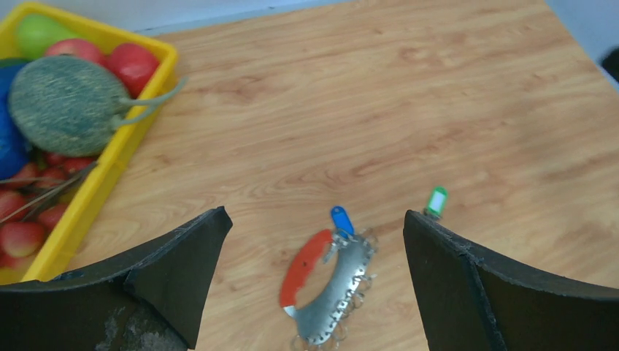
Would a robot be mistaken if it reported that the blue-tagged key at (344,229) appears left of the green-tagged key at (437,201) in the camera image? no
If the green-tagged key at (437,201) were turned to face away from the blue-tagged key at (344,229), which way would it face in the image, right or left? right
